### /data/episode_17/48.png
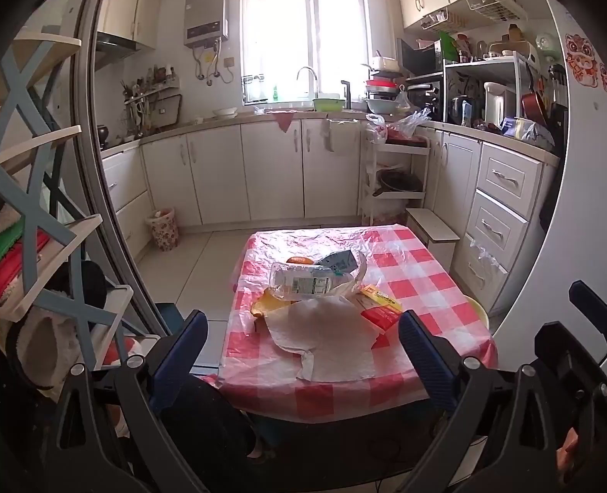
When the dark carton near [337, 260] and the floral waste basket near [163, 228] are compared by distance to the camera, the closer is the dark carton.
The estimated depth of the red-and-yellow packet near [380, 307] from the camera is 1.3 ft.
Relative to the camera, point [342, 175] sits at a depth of 4.8 ft.
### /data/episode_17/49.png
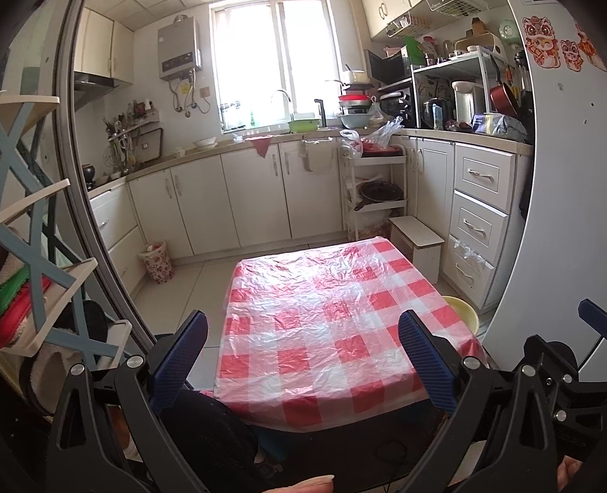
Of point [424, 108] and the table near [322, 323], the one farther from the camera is point [424, 108].
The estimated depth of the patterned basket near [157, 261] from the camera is 4.5 ft.
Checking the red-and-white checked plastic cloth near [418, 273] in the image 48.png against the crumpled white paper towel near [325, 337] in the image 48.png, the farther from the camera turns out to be the red-and-white checked plastic cloth.
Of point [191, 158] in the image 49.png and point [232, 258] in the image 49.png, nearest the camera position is point [191, 158] in the image 49.png.
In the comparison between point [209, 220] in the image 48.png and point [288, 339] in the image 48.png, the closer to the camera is point [288, 339] in the image 48.png.
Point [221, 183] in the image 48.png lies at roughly 4.7 ft from the camera.
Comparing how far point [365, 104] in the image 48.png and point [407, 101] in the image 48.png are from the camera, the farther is point [365, 104] in the image 48.png.
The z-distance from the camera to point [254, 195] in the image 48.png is 4.9 ft.
